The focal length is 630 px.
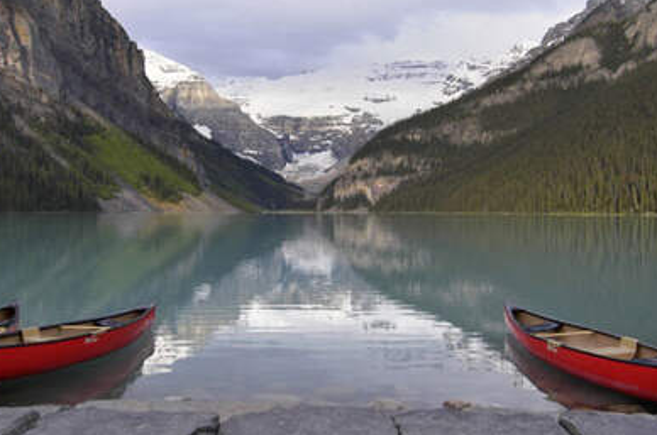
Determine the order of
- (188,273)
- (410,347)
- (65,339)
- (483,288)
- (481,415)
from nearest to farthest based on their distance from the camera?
1. (481,415)
2. (65,339)
3. (410,347)
4. (483,288)
5. (188,273)

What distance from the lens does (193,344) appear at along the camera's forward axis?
75.9ft

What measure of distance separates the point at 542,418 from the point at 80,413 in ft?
22.5

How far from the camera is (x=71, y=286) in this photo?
36820mm

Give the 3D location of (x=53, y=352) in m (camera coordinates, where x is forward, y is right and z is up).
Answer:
(17.63, -7.77, -3.83)

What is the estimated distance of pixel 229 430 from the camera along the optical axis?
28.2 feet

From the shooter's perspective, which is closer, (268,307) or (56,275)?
(268,307)

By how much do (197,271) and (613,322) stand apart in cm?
2924

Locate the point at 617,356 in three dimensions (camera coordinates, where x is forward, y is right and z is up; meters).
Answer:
(18.10, 8.13, -3.92)

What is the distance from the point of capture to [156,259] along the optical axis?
54.4 metres

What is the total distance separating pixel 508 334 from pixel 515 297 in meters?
10.8

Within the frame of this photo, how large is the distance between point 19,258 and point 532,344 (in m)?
44.6

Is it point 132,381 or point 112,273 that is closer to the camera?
point 132,381

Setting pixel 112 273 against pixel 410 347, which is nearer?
pixel 410 347

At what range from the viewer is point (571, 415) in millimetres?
9408

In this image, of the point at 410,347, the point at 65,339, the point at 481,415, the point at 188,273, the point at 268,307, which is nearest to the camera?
the point at 481,415

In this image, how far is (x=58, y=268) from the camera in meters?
45.5

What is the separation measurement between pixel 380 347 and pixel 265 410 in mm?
13246

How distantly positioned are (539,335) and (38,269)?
36.0 meters

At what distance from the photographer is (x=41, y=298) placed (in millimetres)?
32326

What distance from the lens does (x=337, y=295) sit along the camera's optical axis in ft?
119

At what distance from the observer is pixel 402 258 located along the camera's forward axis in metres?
60.1

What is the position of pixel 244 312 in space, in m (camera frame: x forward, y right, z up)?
(30.23, -4.04, -4.56)
